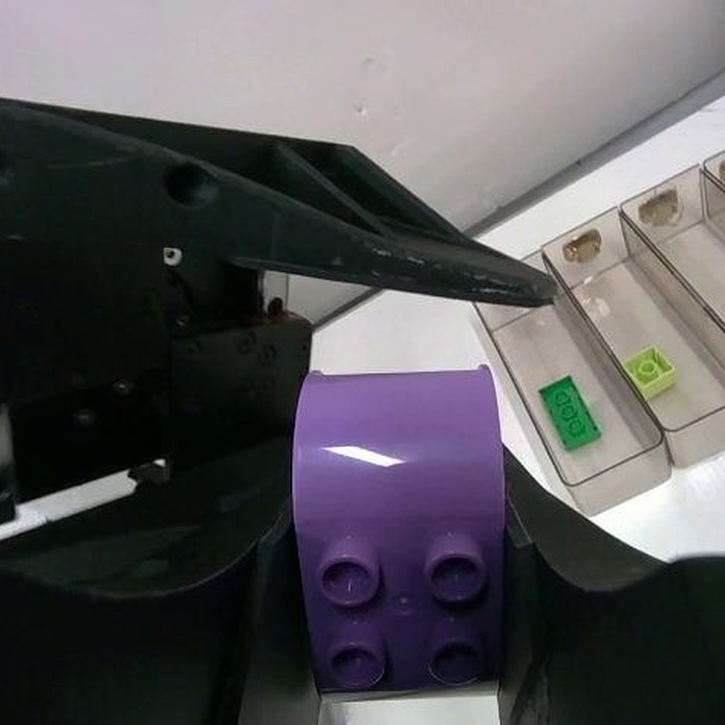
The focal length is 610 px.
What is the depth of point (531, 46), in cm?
66.5
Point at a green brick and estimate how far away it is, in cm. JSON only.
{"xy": [562, 398], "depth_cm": 52.0}
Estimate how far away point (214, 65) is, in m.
0.568
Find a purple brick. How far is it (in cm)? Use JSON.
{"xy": [398, 451], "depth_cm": 9.6}
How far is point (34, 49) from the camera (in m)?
0.511
